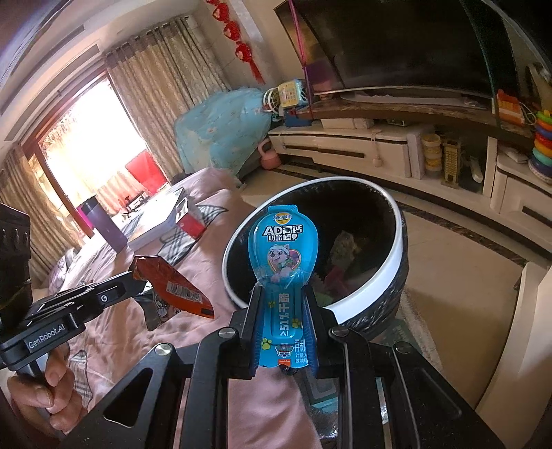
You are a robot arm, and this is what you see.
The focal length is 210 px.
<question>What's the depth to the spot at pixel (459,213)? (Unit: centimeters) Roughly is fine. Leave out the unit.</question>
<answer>69</answer>
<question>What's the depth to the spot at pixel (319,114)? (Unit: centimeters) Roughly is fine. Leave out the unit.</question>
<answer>102</answer>
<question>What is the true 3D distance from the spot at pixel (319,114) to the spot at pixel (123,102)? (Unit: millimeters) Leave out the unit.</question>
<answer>2065</answer>
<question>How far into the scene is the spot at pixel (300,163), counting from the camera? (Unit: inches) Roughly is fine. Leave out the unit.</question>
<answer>59</answer>
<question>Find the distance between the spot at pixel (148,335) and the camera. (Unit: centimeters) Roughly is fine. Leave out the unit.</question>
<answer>23</answer>
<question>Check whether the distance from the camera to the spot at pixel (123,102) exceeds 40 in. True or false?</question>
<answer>True</answer>
